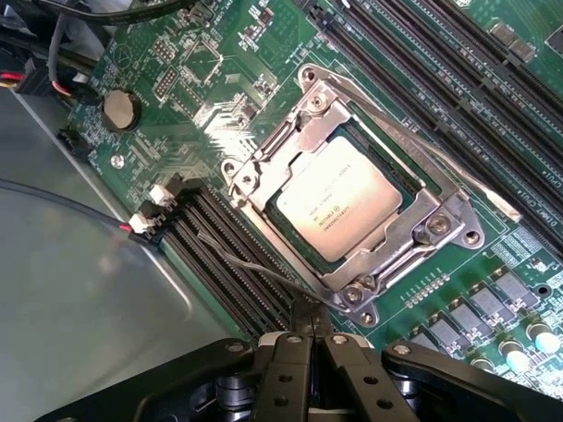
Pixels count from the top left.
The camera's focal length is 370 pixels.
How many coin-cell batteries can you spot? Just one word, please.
One
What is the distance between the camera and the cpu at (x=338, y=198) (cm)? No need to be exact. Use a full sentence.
The camera sees the cpu at (x=338, y=198) at a depth of 15 centimetres.
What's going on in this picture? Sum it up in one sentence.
A black robotic gripper reaches over a green computer motherboard with a silver processor seated in a metal-framed socket and long dark memory slots on both sides.
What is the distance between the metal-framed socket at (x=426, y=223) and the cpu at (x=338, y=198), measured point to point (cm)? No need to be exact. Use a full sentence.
A straight line from the metal-framed socket at (x=426, y=223) to the cpu at (x=338, y=198) would be 4 centimetres long.
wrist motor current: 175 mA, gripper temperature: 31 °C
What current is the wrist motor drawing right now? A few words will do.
175 mA
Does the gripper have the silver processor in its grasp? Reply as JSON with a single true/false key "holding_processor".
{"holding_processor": false}
